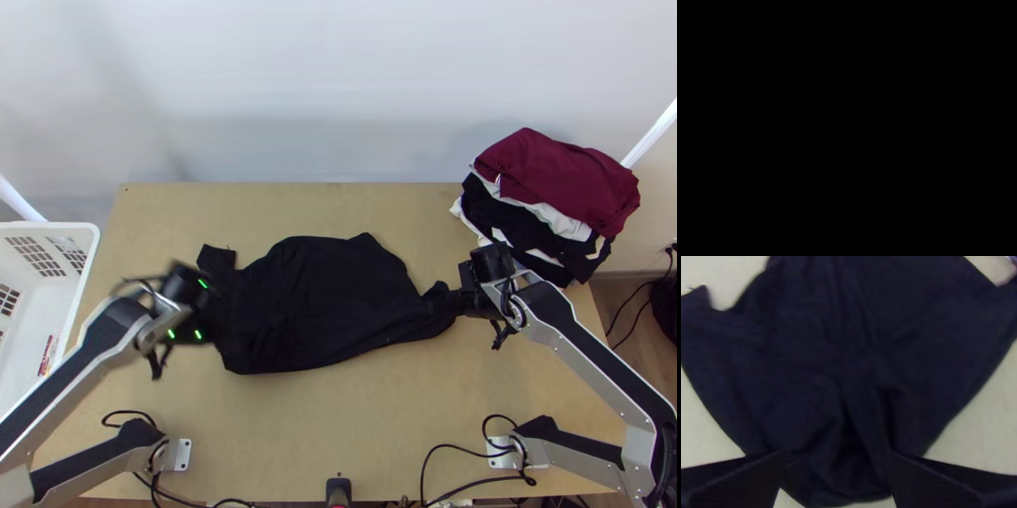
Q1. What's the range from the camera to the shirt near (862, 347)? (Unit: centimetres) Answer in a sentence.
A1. It's about 25.8 centimeters away.

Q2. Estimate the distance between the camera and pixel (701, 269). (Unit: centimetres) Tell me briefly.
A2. Around 24.6 centimeters.

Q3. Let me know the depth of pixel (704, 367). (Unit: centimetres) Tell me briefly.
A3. 20.5 centimeters from the camera.

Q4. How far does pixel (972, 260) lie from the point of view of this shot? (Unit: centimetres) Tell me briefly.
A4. Around 38.0 centimeters.

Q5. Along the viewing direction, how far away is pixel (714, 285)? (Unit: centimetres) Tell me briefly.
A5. 24.4 centimeters from the camera.

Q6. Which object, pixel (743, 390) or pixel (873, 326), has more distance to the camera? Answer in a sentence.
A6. That would be pixel (873, 326).

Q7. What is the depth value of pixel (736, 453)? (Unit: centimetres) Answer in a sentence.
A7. Its depth is about 20.6 centimeters.

